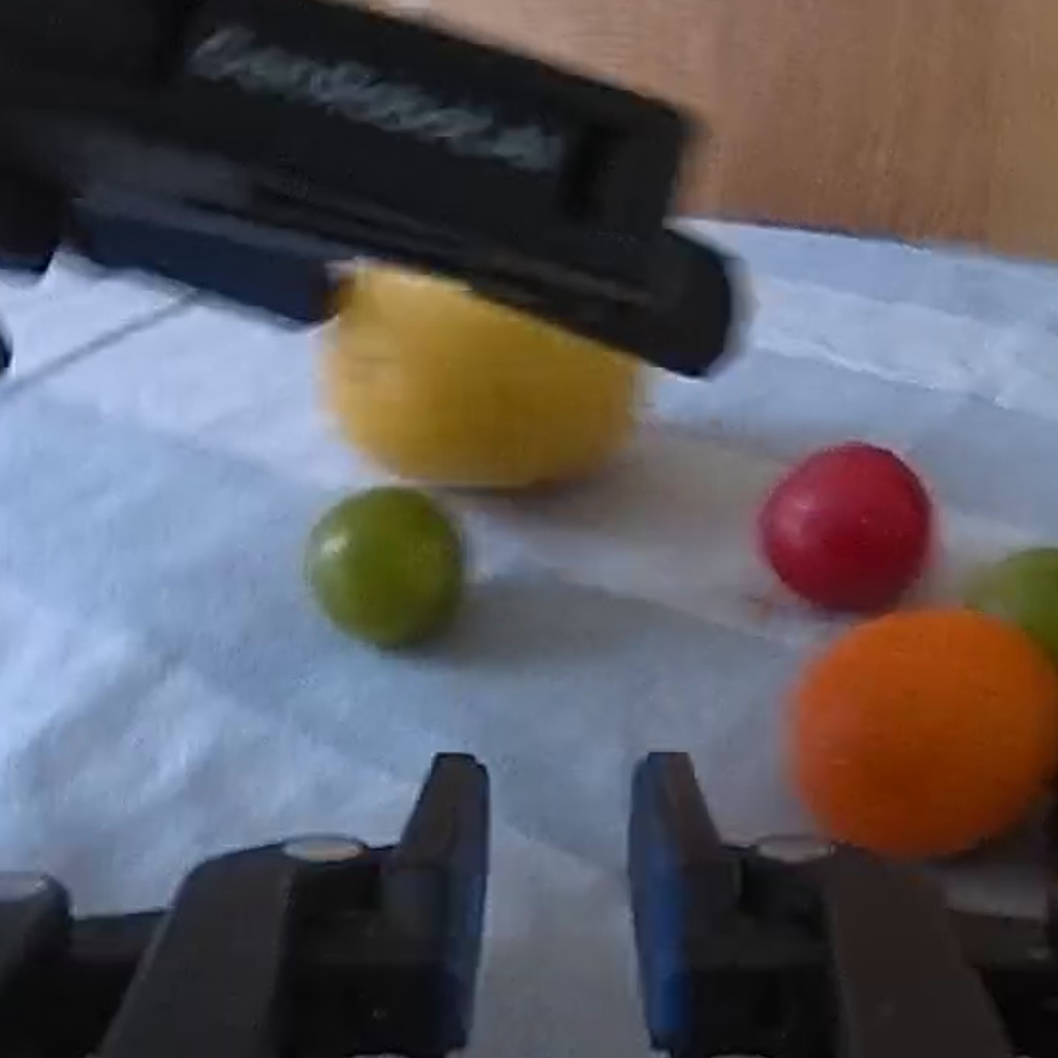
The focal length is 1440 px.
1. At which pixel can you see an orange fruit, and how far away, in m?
933,730, 0.18 metres
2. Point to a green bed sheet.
I don't see any green bed sheet in this image.
